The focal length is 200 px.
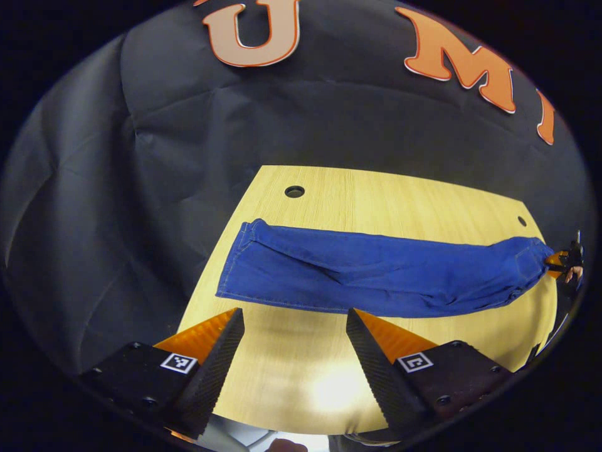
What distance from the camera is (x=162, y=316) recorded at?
52.3 cm

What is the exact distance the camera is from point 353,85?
1.021 ft

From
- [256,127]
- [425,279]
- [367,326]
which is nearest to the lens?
[367,326]

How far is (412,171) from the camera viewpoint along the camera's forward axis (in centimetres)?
48.0

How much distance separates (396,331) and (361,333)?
2.3 centimetres

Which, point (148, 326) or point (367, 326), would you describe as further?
point (148, 326)

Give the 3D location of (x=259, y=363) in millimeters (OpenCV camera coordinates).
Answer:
(-55, 216, 211)

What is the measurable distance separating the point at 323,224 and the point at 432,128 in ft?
1.227

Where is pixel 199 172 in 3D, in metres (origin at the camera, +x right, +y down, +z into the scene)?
(-0.280, -0.170, 0.491)

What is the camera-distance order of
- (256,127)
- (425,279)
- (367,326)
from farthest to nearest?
(256,127) → (425,279) → (367,326)

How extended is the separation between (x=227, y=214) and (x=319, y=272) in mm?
408

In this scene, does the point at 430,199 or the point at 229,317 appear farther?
the point at 430,199

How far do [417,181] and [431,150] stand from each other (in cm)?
12.9

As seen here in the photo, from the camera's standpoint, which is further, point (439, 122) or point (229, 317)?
point (439, 122)

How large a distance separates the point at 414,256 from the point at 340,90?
15.95 inches

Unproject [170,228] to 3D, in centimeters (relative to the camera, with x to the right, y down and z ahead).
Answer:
(-40.7, 0.8, 53.1)

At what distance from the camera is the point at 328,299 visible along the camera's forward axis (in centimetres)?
28.0

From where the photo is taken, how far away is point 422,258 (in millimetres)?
317

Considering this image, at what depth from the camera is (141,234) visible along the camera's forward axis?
1.515 ft

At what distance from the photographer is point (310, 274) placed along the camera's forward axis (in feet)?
1.030

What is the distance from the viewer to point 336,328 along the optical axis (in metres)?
0.248

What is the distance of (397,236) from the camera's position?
36.9 centimetres

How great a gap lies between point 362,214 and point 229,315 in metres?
0.363
